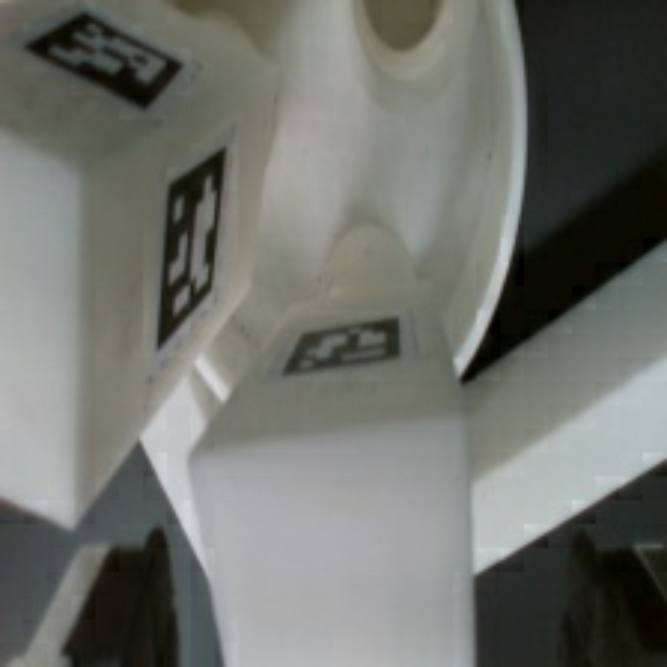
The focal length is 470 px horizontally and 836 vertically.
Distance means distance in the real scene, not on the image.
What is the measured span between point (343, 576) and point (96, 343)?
0.042m

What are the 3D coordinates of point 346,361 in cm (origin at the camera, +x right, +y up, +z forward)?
(0.1, -0.3, 7.7)

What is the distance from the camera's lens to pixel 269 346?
0.091 meters

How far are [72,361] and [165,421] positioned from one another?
0.081 meters

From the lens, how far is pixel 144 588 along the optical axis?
7.3 cm

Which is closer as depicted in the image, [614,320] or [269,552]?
[269,552]

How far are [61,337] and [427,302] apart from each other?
67 millimetres

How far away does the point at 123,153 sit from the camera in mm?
70

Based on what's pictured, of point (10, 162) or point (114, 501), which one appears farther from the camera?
point (114, 501)

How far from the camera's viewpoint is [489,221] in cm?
12.9

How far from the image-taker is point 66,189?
63 mm

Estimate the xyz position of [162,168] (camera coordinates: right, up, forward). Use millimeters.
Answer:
(-29, 15, 79)

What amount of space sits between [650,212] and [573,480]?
2.22 inches

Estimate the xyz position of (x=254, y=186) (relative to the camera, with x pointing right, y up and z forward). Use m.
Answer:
(-0.021, 0.020, 0.117)

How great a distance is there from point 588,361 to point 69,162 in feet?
0.461

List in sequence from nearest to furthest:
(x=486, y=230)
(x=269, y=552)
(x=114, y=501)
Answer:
1. (x=269, y=552)
2. (x=486, y=230)
3. (x=114, y=501)

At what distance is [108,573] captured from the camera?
2.91 inches

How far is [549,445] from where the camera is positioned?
0.461ft

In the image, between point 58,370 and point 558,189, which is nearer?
point 58,370

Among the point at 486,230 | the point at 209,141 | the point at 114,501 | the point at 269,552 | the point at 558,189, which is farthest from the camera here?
the point at 114,501

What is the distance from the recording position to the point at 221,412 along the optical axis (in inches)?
2.66

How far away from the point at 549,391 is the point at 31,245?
0.137 m

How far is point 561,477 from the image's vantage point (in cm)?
14.3
